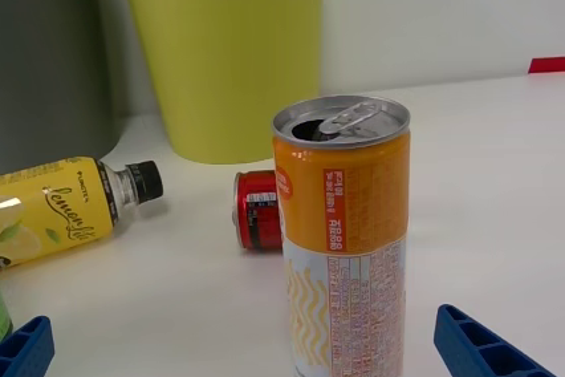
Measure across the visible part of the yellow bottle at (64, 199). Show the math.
Actual size ≈ 6.4 cm
Edge pixels: (55, 164), (78, 248)
Size in the image = sqrt((78 - 55)^2 + (248 - 164)^2) = 87 px
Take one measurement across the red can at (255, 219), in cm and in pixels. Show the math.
Actual size ≈ 5.3 cm
Edge pixels: (251, 171), (259, 250)
Size in the image = sqrt((259 - 251)^2 + (250 - 171)^2) = 79 px
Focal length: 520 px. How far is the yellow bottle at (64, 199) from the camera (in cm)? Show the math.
Distance from the camera = focal length * actual size / size in the image = 520 * 6.4 / 87 = 38.3 cm
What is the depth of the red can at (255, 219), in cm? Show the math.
Distance from the camera = focal length * actual size / size in the image = 520 * 5.3 / 79 = 34.9 cm
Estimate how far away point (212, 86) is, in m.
0.46
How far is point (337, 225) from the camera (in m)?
0.19
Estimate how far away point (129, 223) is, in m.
0.41
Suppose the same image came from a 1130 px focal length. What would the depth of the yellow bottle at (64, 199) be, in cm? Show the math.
Distance from the camera = focal length * actual size / size in the image = 1130 * 6.4 / 87 = 83.1 cm
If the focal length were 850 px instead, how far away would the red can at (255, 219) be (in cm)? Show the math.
Distance from the camera = focal length * actual size / size in the image = 850 * 5.3 / 79 = 57.0 cm
